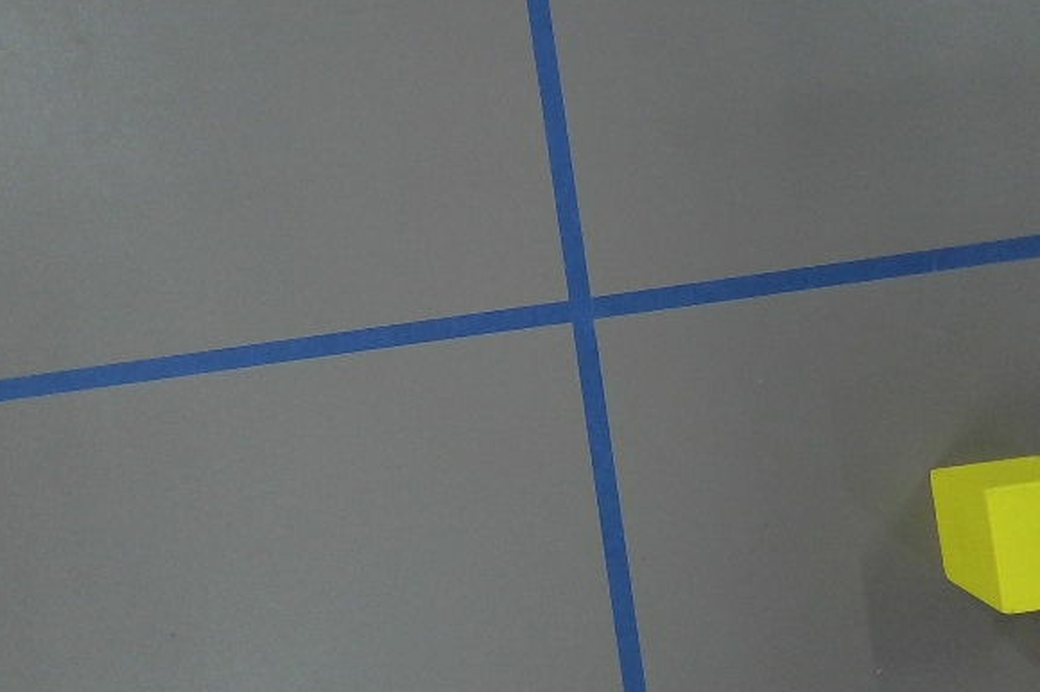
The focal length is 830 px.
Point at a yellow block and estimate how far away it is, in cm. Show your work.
Pixel: (1015, 519)
Opposite edges: (1011, 460), (1031, 609)
Size in pixels = √((1031 - 1011)² + (609 - 460)²) = 150 px
True size ≈ 6.2 cm
Distance from the camera = focal length × true size / size in pixels = 830 × 6.2 / 150 = 34.3 cm
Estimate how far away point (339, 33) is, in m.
0.383
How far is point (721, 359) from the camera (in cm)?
37.6
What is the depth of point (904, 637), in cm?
37.2
